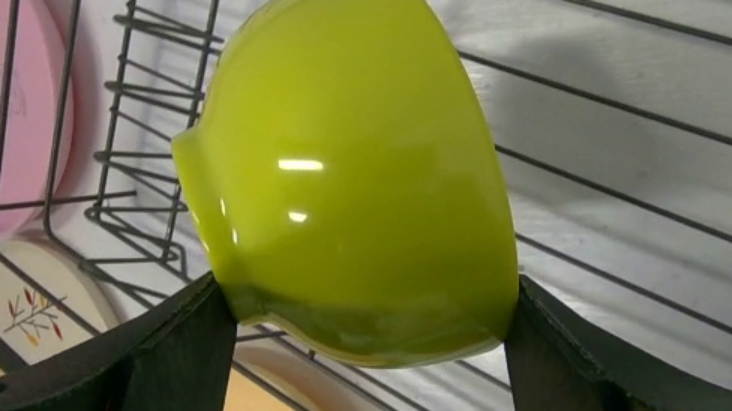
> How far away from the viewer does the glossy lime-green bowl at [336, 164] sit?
around 11.2 cm
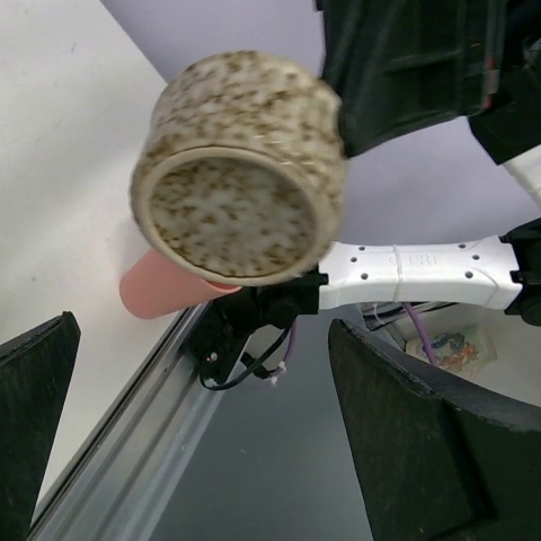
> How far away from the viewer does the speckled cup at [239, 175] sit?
around 12.1 cm
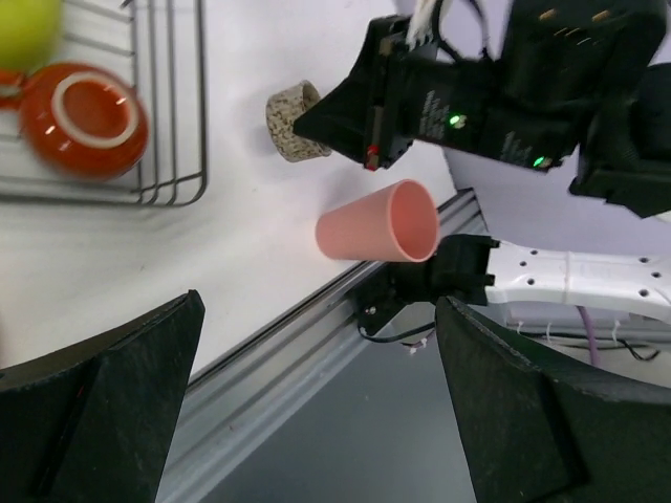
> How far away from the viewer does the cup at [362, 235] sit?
around 44.0 cm
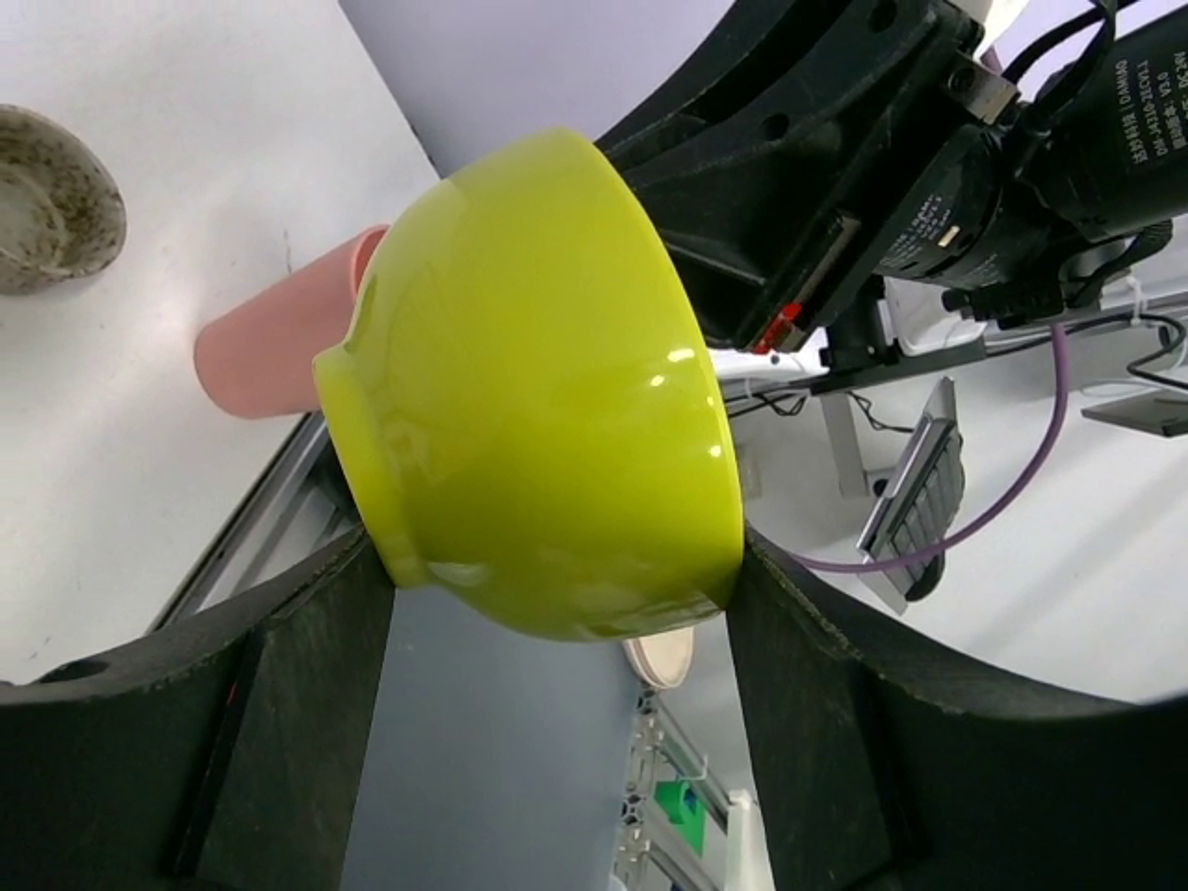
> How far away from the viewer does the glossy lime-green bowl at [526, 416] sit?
around 11.3 cm
